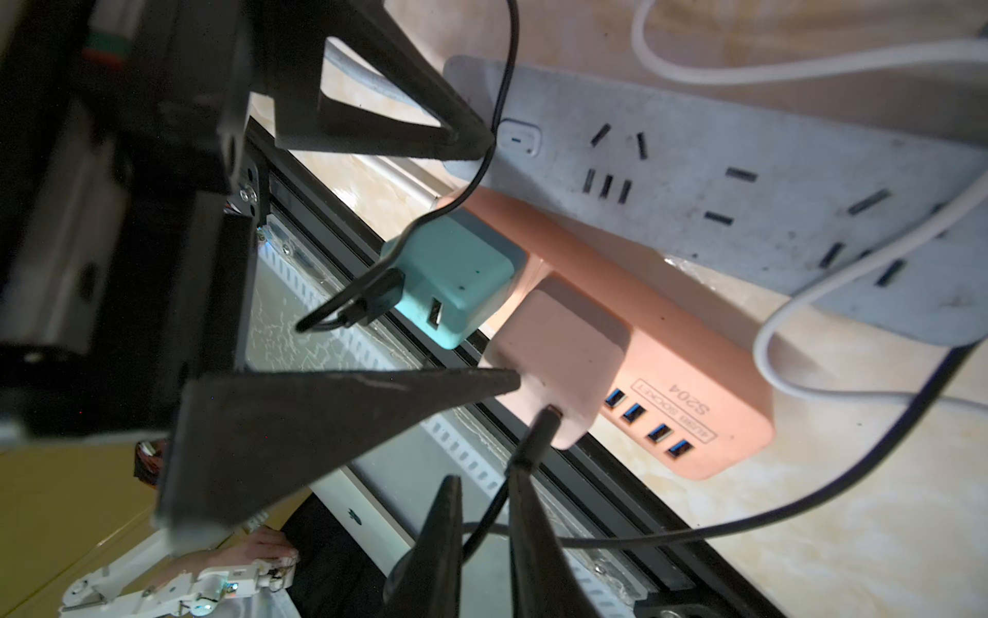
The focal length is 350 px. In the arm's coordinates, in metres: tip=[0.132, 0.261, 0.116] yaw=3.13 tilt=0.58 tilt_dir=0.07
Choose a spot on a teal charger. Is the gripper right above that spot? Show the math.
Teal charger: pixel (459, 273)
Spot straight below the gripper: (513, 454)
Error right in the image ≈ -0.038 m
Error up in the image ≈ 0.039 m
Image right, in the arm's axes = (cos(yaw), sin(yaw)) = (cos(3.13), sin(3.13)) = (-1.000, 0.012)
Image up, in the arm's axes = (-sin(yaw), cos(yaw)) = (-0.012, -1.000)
Move = error right × image right + error up × image up = -0.038 × (-1.000, 0.012) + 0.039 × (-0.012, -1.000) = (0.038, -0.039) m
New position = tip + move = (0.132, 0.261) + (0.038, -0.039) = (0.170, 0.222) m
Distance to move = √(0.038² + (-0.039)²) = 0.054 m
Lined up (within 0.02 m)? 0.054 ≥ 0.02, so no
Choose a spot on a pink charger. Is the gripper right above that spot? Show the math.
Pink charger: pixel (561, 342)
Spot straight below the gripper: (513, 454)
Error right in the image ≈ 0.000 m
Error up in the image ≈ 0.022 m
Image right, in the arm's axes = (cos(yaw), sin(yaw)) = (cos(3.13), sin(3.13)) = (-1.000, 0.012)
Image up, in the arm's axes = (-sin(yaw), cos(yaw)) = (-0.012, -1.000)
Move = error right × image right + error up × image up = 0.000 × (-1.000, 0.012) + 0.022 × (-0.012, -1.000) = (0.000, -0.022) m
New position = tip + move = (0.132, 0.261) + (0.000, -0.022) = (0.132, 0.239) m
Distance to move = √(0.000² + (-0.022)²) = 0.022 m
Lined up (within 0.02 m)? 0.022 ≥ 0.02, so no
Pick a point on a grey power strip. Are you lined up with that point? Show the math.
Grey power strip: pixel (748, 176)
Spot straight below the gripper: (513, 454)
Error right in the image ≈ 0.038 m
Error up in the image ≈ 0.072 m
Image right, in the arm's axes = (cos(yaw), sin(yaw)) = (cos(3.13), sin(3.13)) = (-1.000, 0.012)
Image up, in the arm's axes = (-sin(yaw), cos(yaw)) = (-0.012, -1.000)
Move = error right × image right + error up × image up = 0.038 × (-1.000, 0.012) + 0.072 × (-0.012, -1.000) = (-0.039, -0.072) m
New position = tip + move = (0.132, 0.261) + (-0.039, -0.072) = (0.093, 0.189) m
Distance to move = √((-0.039)² + (-0.072)²) = 0.082 m
Lined up (within 0.02 m)? 0.082 ≥ 0.02, so no
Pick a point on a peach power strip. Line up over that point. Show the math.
Peach power strip: pixel (710, 396)
Spot straight below the gripper: (513, 454)
Error right in the image ≈ 0.049 m
Error up in the image ≈ -0.001 m
Image right, in the arm's axes = (cos(yaw), sin(yaw)) = (cos(3.13), sin(3.13)) = (-1.000, 0.012)
Image up, in the arm's axes = (-sin(yaw), cos(yaw)) = (-0.012, -1.000)
Move = error right × image right + error up × image up = 0.049 × (-1.000, 0.012) + (-0.001) × (-0.012, -1.000) = (-0.049, 0.002) m
New position = tip + move = (0.132, 0.261) + (-0.049, 0.002) = (0.083, 0.263) m
Distance to move = √((-0.049)² + 0.002²) = 0.049 m
Already lined up (within 0.02 m)? 0.049 ≥ 0.02, so no
